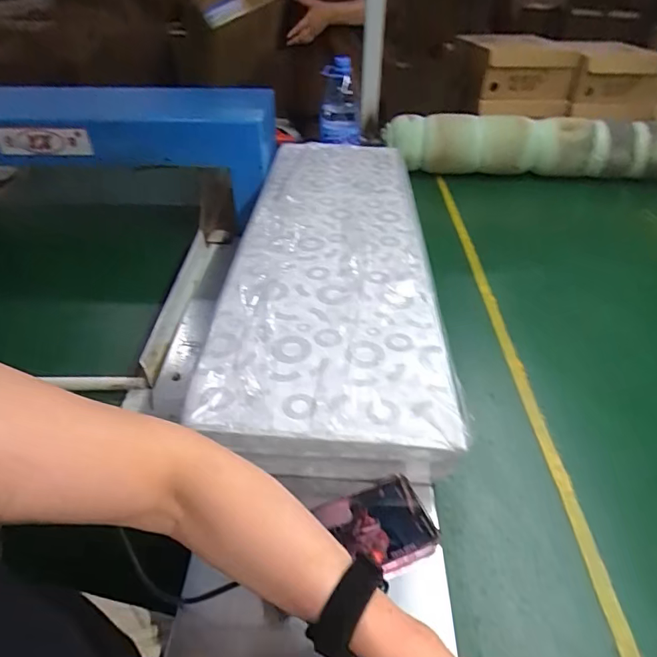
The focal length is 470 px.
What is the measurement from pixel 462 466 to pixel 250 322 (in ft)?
1.033

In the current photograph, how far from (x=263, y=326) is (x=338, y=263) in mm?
193

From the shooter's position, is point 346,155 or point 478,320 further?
point 346,155

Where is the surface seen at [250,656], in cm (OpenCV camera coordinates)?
(-7.1, 30.1, 43.3)

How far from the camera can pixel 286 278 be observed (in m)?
0.697

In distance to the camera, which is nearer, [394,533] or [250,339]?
[394,533]

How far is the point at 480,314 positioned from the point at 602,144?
787mm

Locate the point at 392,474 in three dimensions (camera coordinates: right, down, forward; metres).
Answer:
(0.067, 0.155, 0.499)

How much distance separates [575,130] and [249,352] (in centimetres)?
117.2

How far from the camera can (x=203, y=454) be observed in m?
0.312

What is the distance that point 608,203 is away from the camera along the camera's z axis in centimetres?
136.6

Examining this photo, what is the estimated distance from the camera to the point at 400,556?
0.433 m

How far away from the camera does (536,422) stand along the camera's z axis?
619 mm

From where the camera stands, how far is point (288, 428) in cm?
47.7

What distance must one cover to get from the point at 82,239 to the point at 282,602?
1262mm

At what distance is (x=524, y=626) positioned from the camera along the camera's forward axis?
1.405 feet

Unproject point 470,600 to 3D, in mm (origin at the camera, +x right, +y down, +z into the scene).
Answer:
(135, 258, 447)

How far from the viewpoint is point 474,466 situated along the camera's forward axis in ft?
1.823

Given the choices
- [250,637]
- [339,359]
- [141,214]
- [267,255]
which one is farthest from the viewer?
[141,214]

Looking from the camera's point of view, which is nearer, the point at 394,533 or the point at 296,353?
the point at 394,533

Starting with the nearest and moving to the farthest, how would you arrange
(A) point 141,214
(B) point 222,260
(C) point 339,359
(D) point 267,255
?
(C) point 339,359 → (D) point 267,255 → (B) point 222,260 → (A) point 141,214

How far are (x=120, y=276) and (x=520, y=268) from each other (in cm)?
103.2

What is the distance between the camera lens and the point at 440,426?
0.486 metres
